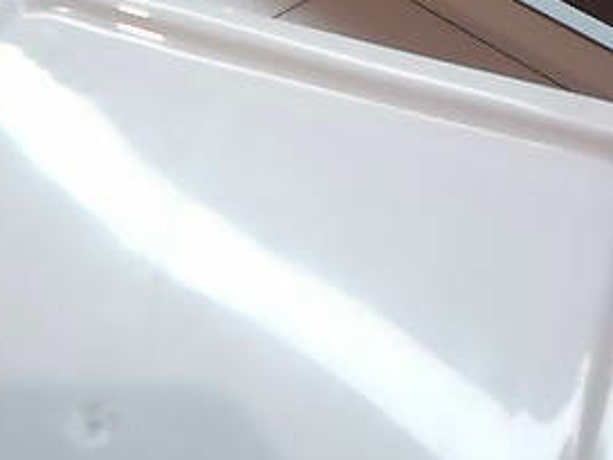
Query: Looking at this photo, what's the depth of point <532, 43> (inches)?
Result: The depth is 22.9 in.
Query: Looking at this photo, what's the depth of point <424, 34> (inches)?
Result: The depth is 23.0 in.
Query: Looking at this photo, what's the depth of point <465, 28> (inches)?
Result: The depth is 23.2 in.
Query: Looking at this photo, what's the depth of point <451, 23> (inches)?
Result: The depth is 23.3 in.
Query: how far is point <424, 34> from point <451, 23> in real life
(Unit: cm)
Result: Close to 2.0 cm.
